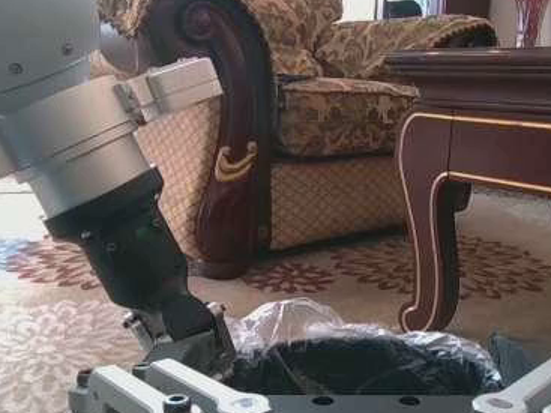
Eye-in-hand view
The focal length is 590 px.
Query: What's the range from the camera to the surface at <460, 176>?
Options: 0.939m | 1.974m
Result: 0.939m
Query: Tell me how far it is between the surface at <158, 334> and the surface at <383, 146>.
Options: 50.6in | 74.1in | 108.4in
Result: 50.6in
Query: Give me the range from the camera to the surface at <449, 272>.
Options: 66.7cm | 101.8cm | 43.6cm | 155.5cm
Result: 101.8cm
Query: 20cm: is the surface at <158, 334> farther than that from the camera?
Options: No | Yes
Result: Yes
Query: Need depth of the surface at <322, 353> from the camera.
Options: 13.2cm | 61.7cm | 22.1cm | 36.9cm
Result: 36.9cm
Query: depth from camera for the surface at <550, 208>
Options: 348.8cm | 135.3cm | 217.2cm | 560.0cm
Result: 217.2cm
